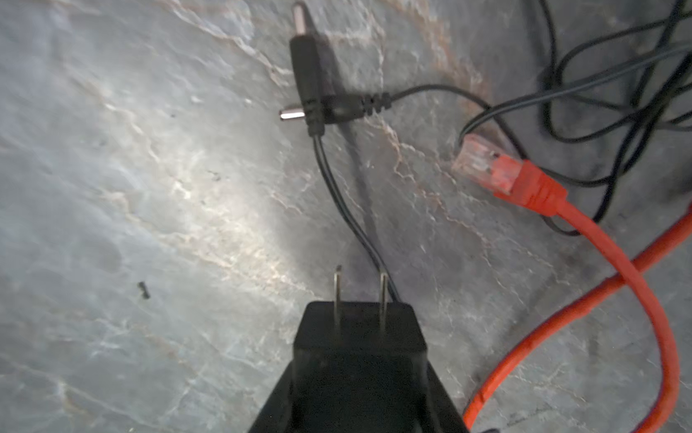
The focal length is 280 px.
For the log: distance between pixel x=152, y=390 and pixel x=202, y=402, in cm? roughly 2.3 centimetres
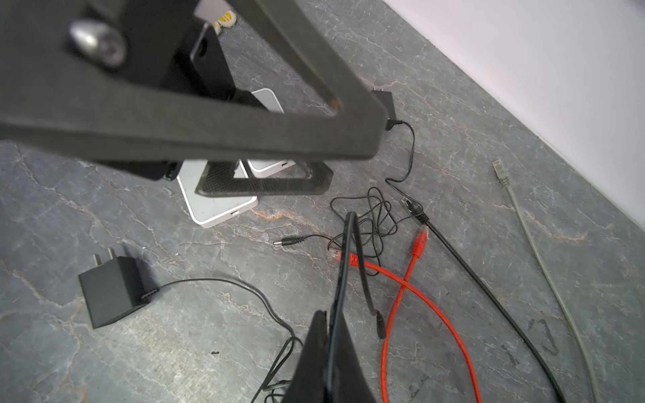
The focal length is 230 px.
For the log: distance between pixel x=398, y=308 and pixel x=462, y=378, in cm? roughly 10.4 centimetres
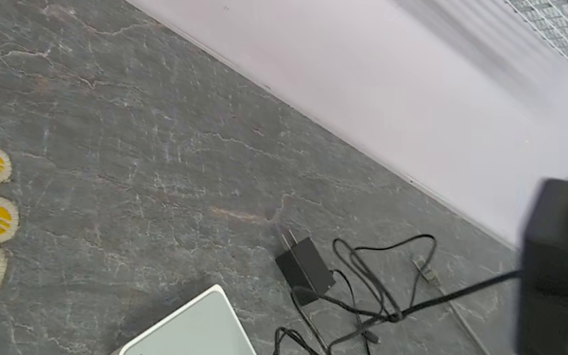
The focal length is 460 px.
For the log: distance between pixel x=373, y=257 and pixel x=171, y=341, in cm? roughly 30.3 centimetres
